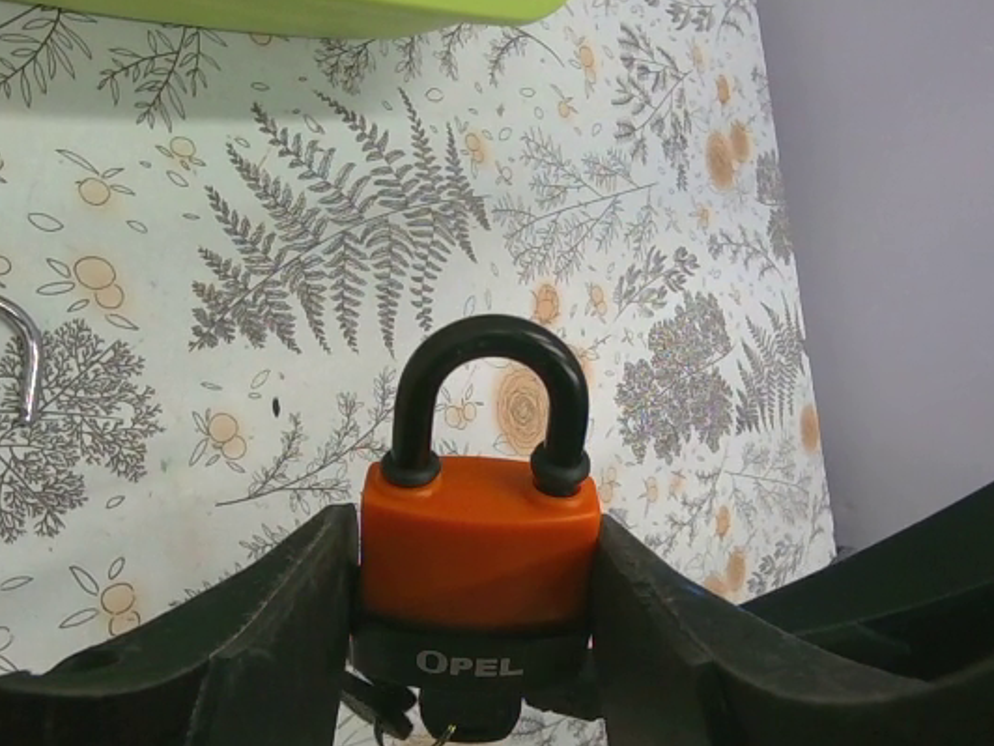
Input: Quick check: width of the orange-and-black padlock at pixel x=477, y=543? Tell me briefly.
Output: The estimated width of the orange-and-black padlock at pixel x=477, y=543 is 1.6 in.
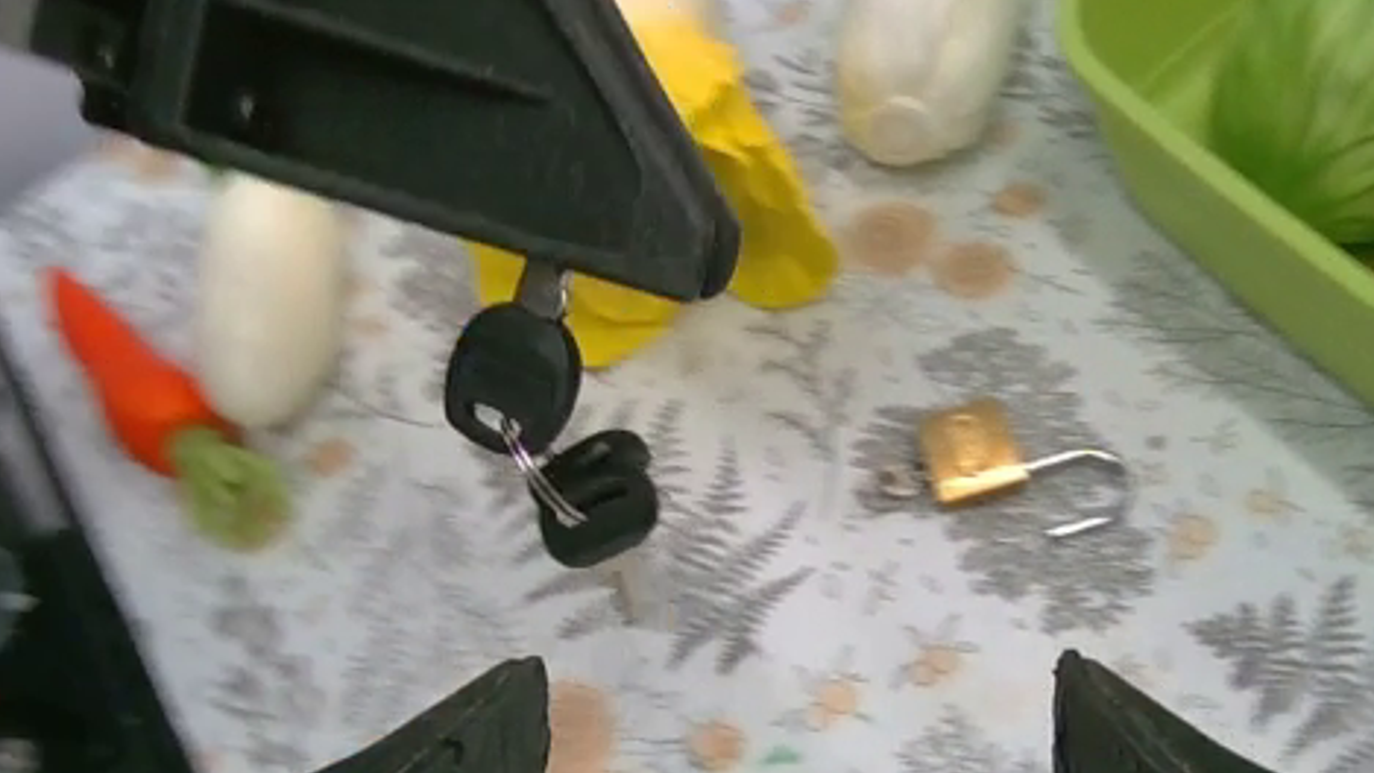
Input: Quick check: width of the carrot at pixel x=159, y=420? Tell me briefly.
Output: The estimated width of the carrot at pixel x=159, y=420 is 1.5 in.
